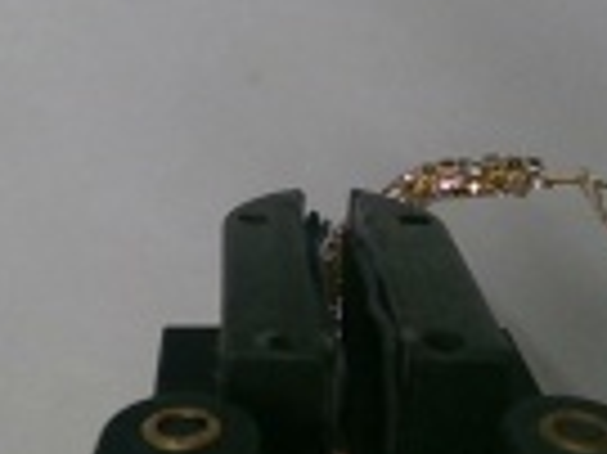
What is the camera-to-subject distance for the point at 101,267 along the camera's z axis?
156mm

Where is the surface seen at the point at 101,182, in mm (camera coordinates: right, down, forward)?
(-34, -7, 160)

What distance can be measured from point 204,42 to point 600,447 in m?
0.111

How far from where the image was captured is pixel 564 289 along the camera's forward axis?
0.470 feet

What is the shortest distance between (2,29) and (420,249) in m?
0.111

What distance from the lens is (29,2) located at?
0.172 meters

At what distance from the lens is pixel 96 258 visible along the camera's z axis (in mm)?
156

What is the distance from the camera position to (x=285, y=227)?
0.315 ft

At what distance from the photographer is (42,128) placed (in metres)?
0.164

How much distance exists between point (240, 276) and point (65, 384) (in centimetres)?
7.4

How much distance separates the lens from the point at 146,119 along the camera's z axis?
16.1 cm

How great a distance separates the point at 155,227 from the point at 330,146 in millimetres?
31

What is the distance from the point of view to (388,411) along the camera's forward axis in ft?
0.252

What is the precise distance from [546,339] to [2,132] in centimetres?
9.5

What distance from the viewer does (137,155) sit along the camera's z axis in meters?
0.160

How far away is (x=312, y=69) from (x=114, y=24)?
0.120 ft

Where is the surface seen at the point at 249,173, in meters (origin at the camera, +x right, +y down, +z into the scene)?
(-0.009, -0.009, 0.156)

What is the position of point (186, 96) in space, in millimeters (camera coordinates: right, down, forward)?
(-20, -22, 161)
